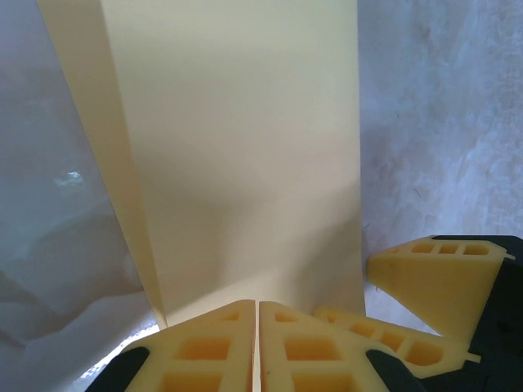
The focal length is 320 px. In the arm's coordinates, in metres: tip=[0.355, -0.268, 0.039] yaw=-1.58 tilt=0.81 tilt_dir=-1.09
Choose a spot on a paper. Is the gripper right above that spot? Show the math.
Paper: at (245, 147)
Where the gripper would land: (216, 294)
Gap right in the picture ≈ 0.011 m
Gap up in the picture ≈ 0.050 m
Picture right, in the arm's axes = (cos(yaw), sin(yaw)) = (cos(-1.58), sin(-1.58)) = (-0.009, -1.000)
Picture up, in the arm's axes = (-sin(yaw), cos(yaw)) = (1.000, -0.009)
Move = gap right × picture right + gap up × picture up = 0.011 × (-0.009, -1.000) + 0.050 × (1.000, -0.009) = (0.050, -0.011) m
Target = tip + move = (0.355, -0.268) + (0.050, -0.011) = (0.405, -0.279) m
Length of the move = √(0.050² + (-0.011)²) = 0.051 m
Lined up (within 0.02 m)? 0.051 ≥ 0.02, so no
